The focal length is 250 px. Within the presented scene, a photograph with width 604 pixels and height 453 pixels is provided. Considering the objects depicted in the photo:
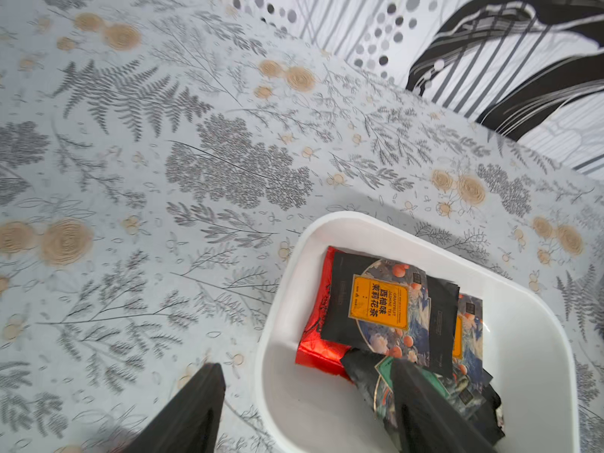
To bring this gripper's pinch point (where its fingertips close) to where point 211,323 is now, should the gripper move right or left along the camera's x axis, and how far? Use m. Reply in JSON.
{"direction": "left", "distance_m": 0.080}

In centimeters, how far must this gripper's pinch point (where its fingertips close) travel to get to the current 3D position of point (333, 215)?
13.2

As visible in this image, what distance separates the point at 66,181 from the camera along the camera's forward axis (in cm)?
24.0

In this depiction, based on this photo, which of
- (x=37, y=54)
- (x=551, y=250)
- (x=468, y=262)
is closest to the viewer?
(x=468, y=262)

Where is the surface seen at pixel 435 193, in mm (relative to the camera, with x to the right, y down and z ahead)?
(166, -38, 317)

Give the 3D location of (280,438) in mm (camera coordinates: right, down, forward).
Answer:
(-13, 120, 153)

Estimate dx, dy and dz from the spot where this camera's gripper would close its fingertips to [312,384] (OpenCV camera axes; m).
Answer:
(0.009, 0.078, 0.126)

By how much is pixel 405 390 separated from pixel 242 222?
208 millimetres

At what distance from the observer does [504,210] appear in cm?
33.0

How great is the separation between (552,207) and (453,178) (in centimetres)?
15.1

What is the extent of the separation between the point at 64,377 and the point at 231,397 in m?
0.128

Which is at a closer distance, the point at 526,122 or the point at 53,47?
the point at 53,47

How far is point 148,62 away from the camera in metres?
0.298

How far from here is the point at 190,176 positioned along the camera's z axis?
26.4 centimetres

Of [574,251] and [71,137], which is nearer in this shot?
[71,137]

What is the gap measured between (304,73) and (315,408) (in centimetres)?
35.9

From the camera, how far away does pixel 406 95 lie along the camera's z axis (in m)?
0.365

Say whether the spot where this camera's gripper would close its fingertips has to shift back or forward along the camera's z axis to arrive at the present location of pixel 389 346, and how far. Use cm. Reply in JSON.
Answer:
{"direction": "forward", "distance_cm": 11.5}

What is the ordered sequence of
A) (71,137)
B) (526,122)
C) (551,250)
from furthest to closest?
(526,122) > (551,250) > (71,137)

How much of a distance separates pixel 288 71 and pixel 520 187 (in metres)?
0.346

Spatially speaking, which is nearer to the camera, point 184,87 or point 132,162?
point 132,162

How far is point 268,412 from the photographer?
15.6 centimetres

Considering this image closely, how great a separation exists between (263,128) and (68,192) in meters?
0.199

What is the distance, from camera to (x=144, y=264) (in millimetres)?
230

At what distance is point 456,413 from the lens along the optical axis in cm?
6.7

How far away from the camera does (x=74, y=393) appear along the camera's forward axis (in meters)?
0.193

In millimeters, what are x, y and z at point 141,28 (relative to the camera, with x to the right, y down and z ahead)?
(-196, -226, 312)
